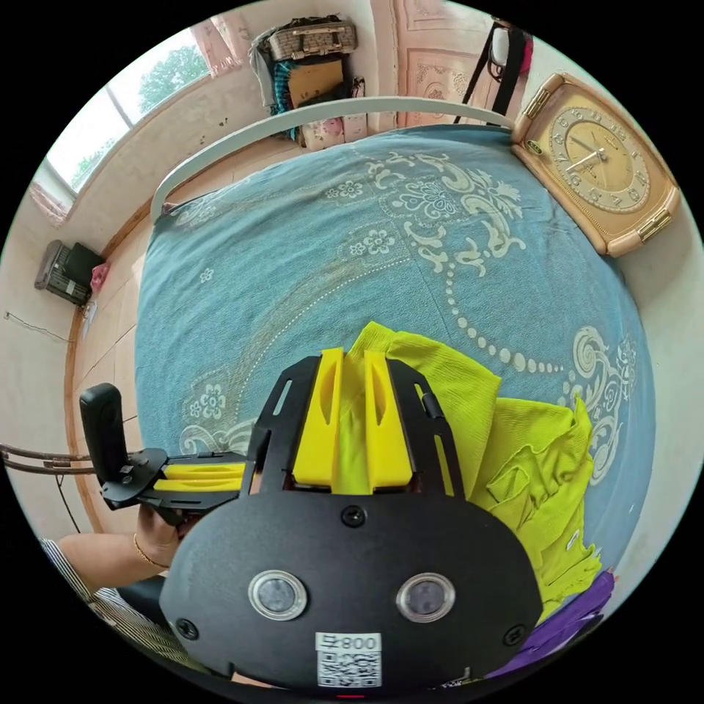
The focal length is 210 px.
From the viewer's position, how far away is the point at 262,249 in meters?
0.27

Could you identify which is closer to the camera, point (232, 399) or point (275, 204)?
point (232, 399)

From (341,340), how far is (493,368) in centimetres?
18.7

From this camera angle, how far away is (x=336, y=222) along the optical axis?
0.27 meters

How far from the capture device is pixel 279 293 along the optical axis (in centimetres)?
25.5

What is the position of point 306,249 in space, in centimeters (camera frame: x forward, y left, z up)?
(26.5, 6.9, 15.5)

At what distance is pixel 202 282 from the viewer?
10.66 inches

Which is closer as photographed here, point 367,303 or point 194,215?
point 367,303

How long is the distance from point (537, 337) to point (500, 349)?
0.07m

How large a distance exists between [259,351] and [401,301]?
0.18m

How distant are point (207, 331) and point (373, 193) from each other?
1.113 ft

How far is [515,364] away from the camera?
0.21 metres

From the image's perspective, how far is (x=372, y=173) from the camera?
0.940ft

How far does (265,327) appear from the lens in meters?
0.25

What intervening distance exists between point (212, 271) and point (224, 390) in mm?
198

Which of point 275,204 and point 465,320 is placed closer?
point 465,320

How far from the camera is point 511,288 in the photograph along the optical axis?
234 mm

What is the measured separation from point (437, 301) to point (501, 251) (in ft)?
0.50

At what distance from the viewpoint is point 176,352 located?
0.25 metres

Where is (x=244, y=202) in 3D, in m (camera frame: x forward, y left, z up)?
(0.297, 0.214, 0.301)

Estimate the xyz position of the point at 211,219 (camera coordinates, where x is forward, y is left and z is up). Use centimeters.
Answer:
(29.7, 28.8, 27.9)
